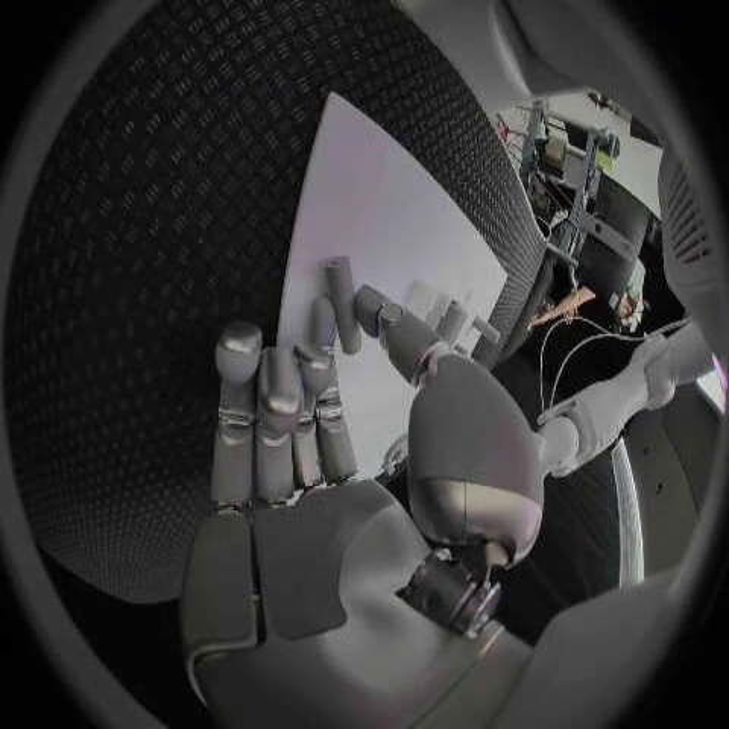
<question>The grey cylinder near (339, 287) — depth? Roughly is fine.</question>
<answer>That's 11 cm.</answer>
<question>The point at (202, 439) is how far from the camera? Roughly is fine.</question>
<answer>I'd estimate 12 cm.</answer>
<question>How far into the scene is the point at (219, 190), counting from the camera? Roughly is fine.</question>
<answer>Maybe 7 cm.</answer>
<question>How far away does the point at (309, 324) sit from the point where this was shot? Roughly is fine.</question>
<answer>Somewhere near 13 cm.</answer>
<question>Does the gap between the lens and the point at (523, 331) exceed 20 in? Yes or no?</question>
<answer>Yes.</answer>
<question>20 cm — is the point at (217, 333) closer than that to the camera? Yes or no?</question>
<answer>Yes.</answer>
